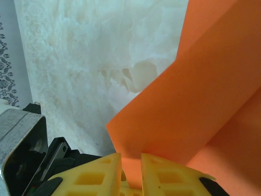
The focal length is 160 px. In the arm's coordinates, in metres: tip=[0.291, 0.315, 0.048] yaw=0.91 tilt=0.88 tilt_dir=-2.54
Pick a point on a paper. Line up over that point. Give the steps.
Paper: pixel (196, 106)
Spot straight below the gripper: (137, 157)
Error right in the image ≈ 0.026 m
Error up in the image ≈ 0.034 m
Image right, in the arm's axes = (cos(yaw), sin(yaw)) = (cos(0.91), sin(0.91)) = (0.614, 0.790)
Image up, in the arm's axes = (-sin(yaw), cos(yaw)) = (-0.790, 0.614)
Move = error right × image right + error up × image up = 0.026 × (0.614, 0.790) + 0.034 × (-0.790, 0.614) = (-0.011, 0.041) m
Goal = tip + move = (0.291, 0.315) + (-0.011, 0.041) = (0.280, 0.356) m
Distance to move = √((-0.011)² + 0.041²) = 0.042 m
Lined up before the move (within 0.02 m)? 0.042 ≥ 0.02, so no
